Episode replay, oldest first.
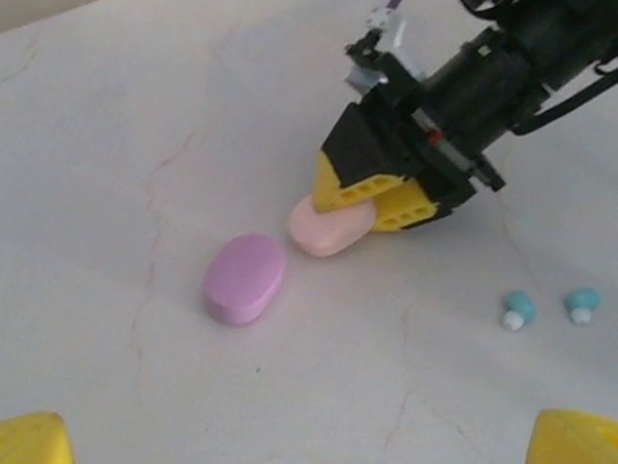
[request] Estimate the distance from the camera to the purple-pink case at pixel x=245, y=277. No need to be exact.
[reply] 372 millimeters.
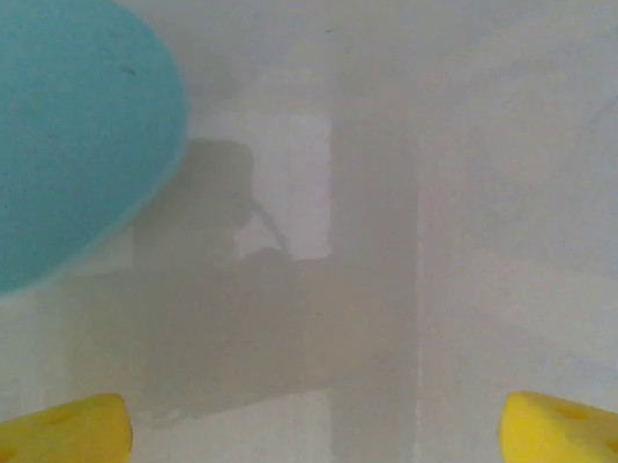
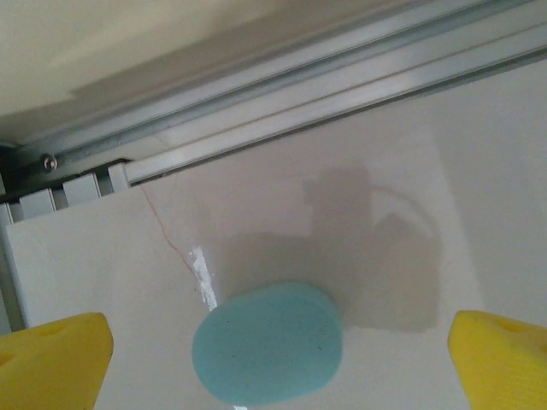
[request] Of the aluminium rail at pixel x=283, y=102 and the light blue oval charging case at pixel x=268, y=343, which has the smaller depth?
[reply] The light blue oval charging case.
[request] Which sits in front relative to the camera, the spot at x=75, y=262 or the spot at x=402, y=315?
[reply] The spot at x=402, y=315.
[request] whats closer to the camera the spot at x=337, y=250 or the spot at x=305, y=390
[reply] The spot at x=305, y=390.
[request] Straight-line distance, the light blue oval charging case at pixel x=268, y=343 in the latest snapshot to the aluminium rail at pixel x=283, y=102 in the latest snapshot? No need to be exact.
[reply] 106 millimeters.
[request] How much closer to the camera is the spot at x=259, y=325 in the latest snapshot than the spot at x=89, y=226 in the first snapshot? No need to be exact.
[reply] 285 millimeters.
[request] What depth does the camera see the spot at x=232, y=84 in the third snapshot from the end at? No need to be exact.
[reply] 530 millimeters.
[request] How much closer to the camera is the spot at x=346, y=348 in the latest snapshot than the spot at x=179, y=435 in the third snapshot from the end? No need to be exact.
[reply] 185 millimeters.
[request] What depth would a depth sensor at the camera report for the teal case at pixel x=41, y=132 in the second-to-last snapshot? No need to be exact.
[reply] 91 millimeters.
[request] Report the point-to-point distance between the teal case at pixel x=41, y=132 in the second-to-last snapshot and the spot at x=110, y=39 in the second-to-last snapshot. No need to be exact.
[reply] 25 millimeters.
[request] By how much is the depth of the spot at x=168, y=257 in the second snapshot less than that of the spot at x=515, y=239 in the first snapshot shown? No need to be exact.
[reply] 341 millimeters.
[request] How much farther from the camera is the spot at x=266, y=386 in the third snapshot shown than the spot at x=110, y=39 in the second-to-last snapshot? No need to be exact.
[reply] 30 millimeters.
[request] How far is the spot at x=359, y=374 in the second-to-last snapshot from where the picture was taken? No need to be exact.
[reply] 125 millimeters.
